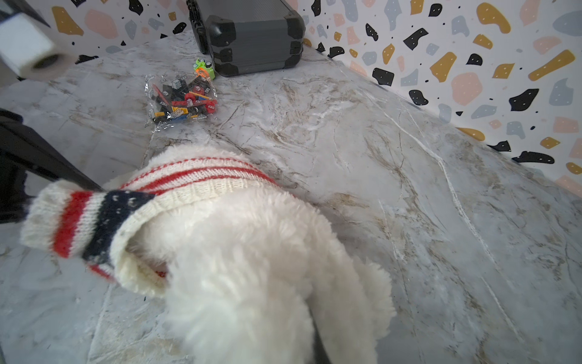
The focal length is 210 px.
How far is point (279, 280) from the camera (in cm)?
7.0
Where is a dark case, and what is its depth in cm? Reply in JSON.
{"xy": [249, 33], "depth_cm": 41.7}
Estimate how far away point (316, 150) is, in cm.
37.7
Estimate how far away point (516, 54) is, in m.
0.368
